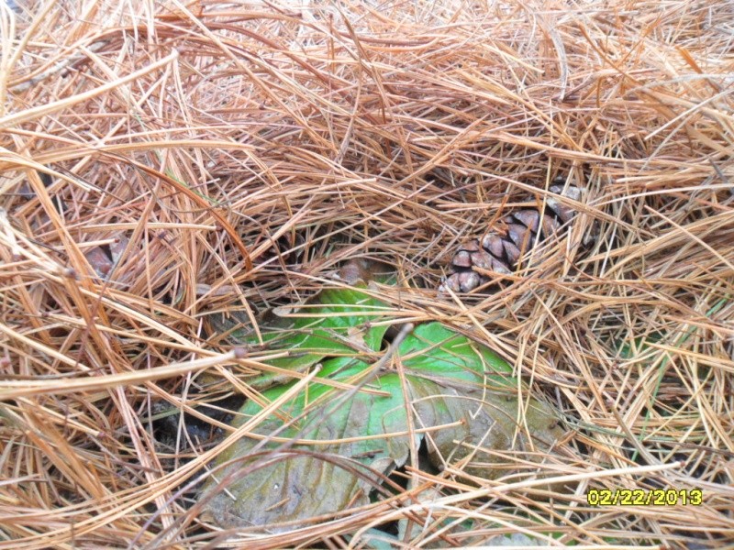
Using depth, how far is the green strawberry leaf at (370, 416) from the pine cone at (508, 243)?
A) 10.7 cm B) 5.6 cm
A
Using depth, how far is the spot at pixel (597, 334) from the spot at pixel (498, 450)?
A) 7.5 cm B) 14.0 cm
A
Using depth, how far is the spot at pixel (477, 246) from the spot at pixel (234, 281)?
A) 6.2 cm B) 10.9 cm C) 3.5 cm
B
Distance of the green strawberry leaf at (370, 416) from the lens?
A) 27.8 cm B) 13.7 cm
A
